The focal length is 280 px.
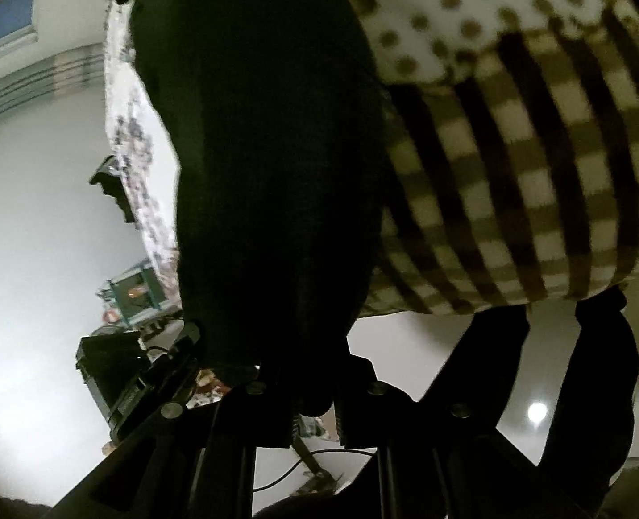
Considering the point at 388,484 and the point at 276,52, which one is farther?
the point at 276,52

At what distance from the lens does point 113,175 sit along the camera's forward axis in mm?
1258

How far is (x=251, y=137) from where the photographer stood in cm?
8.1

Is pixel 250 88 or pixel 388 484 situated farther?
pixel 250 88

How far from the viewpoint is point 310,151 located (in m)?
0.08

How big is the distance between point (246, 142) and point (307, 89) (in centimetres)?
2.6

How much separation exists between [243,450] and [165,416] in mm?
26

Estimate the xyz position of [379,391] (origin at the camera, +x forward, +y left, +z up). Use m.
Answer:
(0.076, -0.019, -0.041)

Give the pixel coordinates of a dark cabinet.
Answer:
(106, 361)

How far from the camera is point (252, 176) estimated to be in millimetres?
87

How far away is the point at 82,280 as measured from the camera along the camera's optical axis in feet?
4.29

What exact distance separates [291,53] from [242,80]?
18 mm

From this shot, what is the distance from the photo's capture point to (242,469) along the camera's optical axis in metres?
0.05

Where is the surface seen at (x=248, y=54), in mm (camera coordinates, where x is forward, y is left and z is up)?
(69, 23, 67)

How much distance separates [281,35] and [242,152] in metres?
0.04

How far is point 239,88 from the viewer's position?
0.07 metres

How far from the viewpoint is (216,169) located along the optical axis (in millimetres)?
88

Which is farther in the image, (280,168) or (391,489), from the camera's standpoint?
(280,168)
